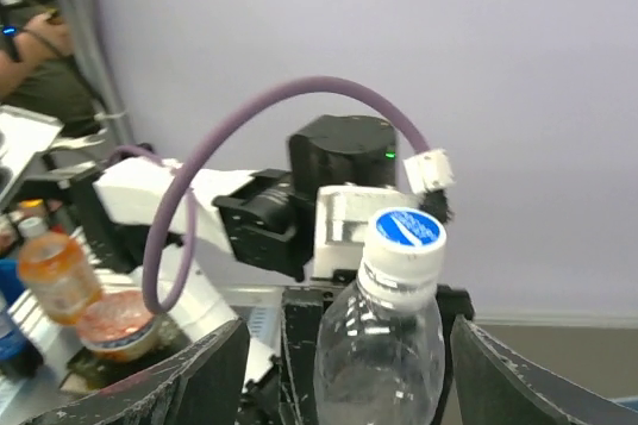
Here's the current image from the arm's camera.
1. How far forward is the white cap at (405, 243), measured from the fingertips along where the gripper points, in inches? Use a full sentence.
In the pointing direction, the distance still to close between the jaws and the white cap at (405, 243) is 1.3 in.
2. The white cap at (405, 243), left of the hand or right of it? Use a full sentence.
To reach the white cap at (405, 243), the hand has to go right.
